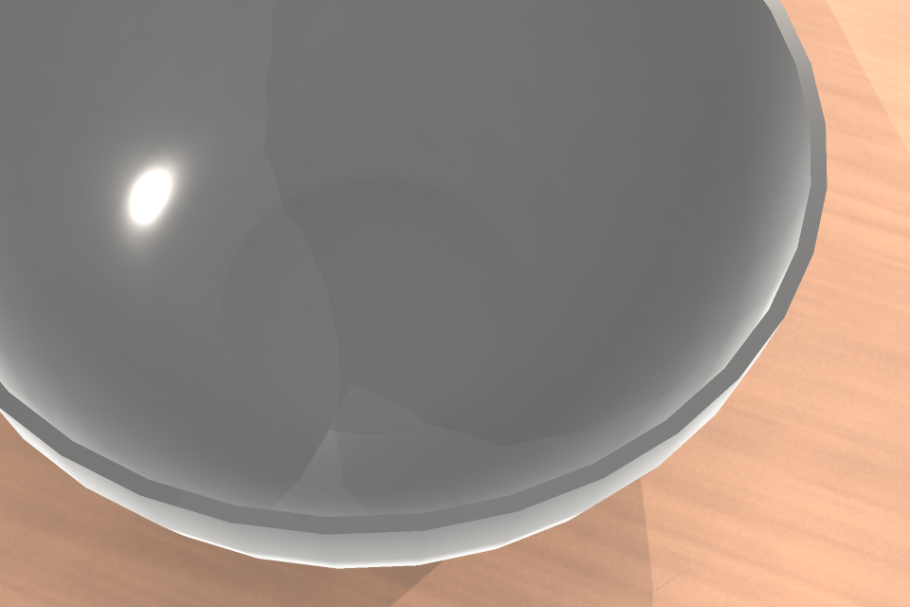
The distance between the camera and the surface at (263, 64) comes out to thirty-four centimetres.
Of the surface at (623, 486) and the surface at (472, 22), the one farther from the camera is the surface at (472, 22).
The bowl at (391, 254) has a depth from the camera of thirty-three centimetres.
The vector from the bowl at (391, 254) to the surface at (263, 64) has a length of six centimetres.
distance from the surface at (82, 114) to the surface at (623, 486) is roughly fifteen centimetres
The distance between the lens and the surface at (18, 393) is twenty-six centimetres.
